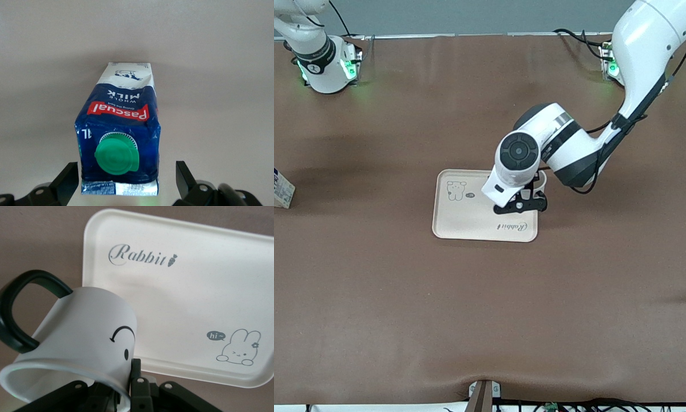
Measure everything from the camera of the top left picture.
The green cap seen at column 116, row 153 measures 0.03 metres across.
